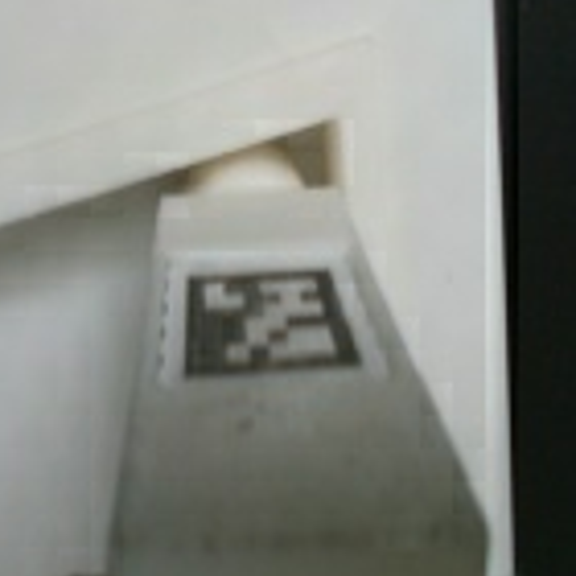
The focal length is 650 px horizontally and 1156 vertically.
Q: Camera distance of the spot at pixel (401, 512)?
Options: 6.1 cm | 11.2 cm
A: 6.1 cm
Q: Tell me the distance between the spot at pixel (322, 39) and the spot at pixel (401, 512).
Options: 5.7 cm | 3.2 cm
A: 5.7 cm
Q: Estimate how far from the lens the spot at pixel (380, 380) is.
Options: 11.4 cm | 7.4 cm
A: 7.4 cm
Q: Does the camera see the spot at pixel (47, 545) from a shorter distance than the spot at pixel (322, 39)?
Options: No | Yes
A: No
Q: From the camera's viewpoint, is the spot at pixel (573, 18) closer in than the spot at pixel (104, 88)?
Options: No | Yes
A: No
